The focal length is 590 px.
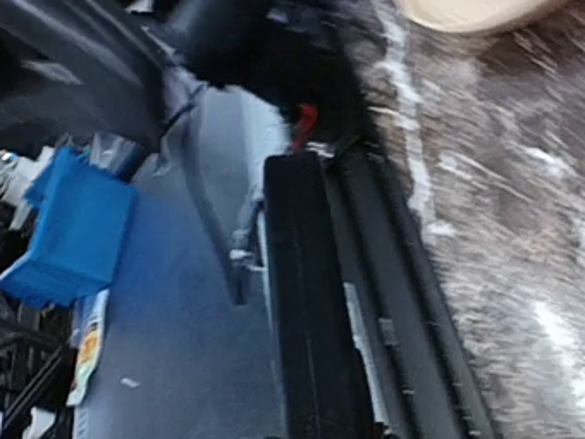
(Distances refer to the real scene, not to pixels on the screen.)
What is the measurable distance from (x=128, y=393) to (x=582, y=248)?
1.481 feet

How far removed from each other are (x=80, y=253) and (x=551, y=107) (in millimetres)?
559

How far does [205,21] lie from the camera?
39.0 cm

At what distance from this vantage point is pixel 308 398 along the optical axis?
0.083 metres

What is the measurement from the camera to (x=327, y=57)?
46.3cm

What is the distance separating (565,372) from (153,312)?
1.400 ft

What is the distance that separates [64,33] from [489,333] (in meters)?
0.241

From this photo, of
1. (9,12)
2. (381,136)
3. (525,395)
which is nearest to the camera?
(9,12)

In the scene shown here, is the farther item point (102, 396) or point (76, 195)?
point (76, 195)

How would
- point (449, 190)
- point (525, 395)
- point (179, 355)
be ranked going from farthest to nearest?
point (179, 355), point (449, 190), point (525, 395)

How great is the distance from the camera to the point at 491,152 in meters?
0.310

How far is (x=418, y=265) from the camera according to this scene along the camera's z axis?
1.060ft

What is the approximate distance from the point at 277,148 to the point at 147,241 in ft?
0.771

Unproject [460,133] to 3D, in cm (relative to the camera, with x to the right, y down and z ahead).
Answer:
(9.9, -5.0, 33.5)

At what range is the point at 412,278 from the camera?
12.70 inches

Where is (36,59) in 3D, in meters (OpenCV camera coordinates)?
(-0.049, -0.029, 0.101)

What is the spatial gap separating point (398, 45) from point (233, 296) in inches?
9.07

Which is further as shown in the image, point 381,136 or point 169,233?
point 169,233

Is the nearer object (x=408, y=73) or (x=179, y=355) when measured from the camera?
(x=408, y=73)

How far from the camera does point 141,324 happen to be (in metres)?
0.583

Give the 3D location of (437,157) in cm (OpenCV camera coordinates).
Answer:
(8.6, -3.6, 34.2)

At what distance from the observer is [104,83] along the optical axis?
0.294 ft

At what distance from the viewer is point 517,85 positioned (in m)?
0.311
